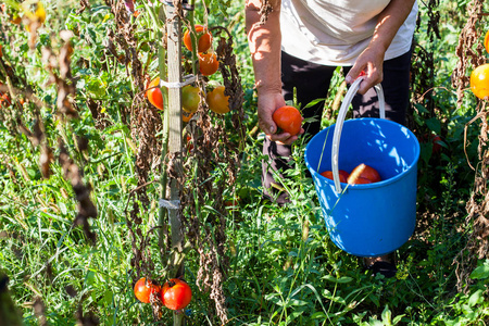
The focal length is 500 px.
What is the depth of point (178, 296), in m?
1.436
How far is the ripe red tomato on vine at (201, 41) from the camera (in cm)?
131.7
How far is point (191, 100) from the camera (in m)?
1.321
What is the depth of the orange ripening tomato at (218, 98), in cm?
136.5
